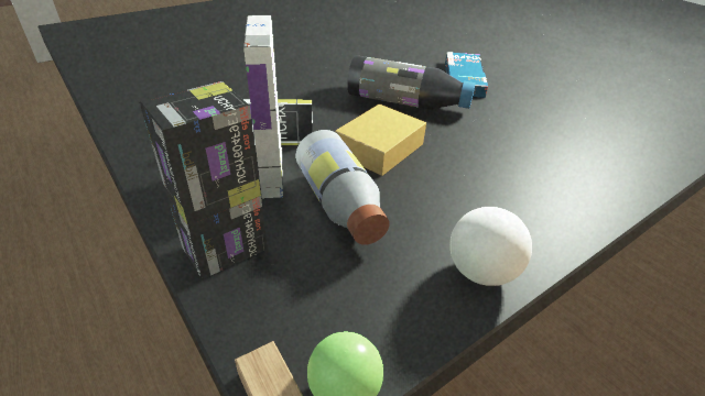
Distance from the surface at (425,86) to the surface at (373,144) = 13cm
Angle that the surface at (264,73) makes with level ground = 90 degrees
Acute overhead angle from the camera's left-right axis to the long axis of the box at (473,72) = 83 degrees
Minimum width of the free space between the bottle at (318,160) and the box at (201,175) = 5cm
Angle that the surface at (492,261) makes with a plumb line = 22 degrees
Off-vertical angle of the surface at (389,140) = 89 degrees
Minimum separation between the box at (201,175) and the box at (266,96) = 3cm
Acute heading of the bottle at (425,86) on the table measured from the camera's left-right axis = 18 degrees
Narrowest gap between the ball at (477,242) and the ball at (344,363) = 9cm
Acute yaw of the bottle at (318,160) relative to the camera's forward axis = 25 degrees
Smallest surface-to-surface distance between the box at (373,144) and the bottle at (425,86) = 4cm
